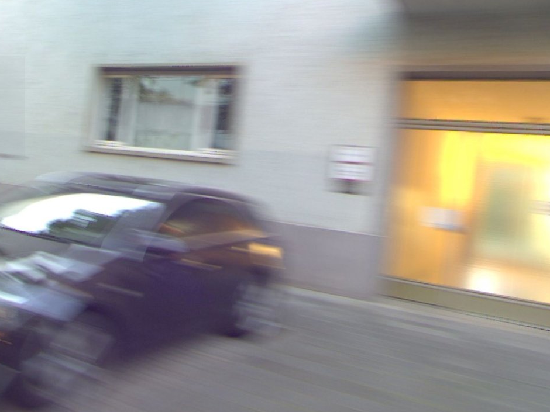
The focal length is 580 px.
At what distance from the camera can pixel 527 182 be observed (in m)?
7.87

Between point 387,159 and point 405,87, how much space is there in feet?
3.51

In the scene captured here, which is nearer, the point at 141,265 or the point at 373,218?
the point at 141,265

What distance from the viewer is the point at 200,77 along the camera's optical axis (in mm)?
10137

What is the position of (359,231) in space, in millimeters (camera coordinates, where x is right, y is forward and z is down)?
(1154, 8358, 338)

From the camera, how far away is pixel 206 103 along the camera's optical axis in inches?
378

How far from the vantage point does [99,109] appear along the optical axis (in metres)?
10.4

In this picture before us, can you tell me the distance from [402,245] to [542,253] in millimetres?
2812

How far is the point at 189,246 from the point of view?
4.60 metres

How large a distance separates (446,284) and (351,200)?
5.39 ft

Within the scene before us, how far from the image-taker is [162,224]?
20.2 ft

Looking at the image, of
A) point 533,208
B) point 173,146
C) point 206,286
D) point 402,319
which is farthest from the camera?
point 173,146

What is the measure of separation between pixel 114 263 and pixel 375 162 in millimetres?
5249

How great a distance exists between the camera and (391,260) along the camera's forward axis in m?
8.49

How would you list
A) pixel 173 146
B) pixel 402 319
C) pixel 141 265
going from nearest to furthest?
1. pixel 141 265
2. pixel 402 319
3. pixel 173 146

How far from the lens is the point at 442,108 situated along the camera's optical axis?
12.7 meters

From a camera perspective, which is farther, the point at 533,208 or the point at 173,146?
the point at 173,146

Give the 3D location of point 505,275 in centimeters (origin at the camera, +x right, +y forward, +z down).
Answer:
(291, 791, 86)

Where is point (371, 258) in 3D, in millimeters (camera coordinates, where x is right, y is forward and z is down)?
(1296, 8215, 686)

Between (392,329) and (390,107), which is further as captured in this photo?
(390,107)

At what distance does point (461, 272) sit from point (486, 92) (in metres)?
4.02

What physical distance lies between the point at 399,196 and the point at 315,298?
5.84 ft

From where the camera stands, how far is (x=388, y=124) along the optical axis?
8.24 m
